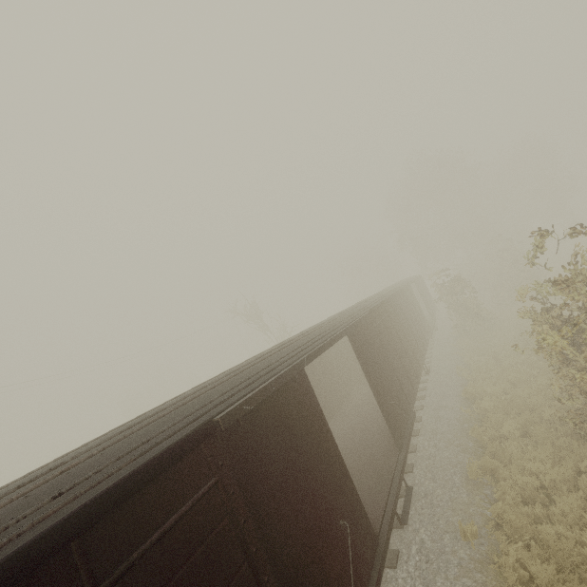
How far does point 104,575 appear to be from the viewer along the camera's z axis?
2262 millimetres

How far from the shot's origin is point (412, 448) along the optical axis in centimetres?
1005

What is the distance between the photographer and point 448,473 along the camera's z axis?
335 inches

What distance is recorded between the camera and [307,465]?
4.63 meters

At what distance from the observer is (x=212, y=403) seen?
4.14 m

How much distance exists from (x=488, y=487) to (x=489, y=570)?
248cm

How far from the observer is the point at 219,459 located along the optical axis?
347cm

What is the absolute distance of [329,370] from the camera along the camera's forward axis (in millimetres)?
13701

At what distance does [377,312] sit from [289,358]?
672 cm

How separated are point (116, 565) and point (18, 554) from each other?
0.72 m

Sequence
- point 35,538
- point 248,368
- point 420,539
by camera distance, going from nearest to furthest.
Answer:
point 35,538 < point 248,368 < point 420,539

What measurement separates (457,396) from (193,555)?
509 inches

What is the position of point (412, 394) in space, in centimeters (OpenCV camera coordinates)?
(430, 369, 1098)

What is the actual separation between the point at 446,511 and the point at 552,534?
1.97 meters

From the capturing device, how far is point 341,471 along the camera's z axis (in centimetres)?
531

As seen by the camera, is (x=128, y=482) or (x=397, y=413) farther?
(x=397, y=413)

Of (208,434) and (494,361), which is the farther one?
(494,361)

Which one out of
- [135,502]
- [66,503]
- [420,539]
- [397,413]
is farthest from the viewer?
[397,413]

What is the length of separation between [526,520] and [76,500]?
802 cm

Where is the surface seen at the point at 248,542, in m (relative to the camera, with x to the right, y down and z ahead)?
(-0.50, 2.78, 3.34)

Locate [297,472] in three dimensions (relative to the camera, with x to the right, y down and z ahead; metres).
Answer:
(0.06, 2.62, 4.40)

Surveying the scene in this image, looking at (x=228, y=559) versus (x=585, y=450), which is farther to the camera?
(x=585, y=450)

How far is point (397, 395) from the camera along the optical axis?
9.46 metres
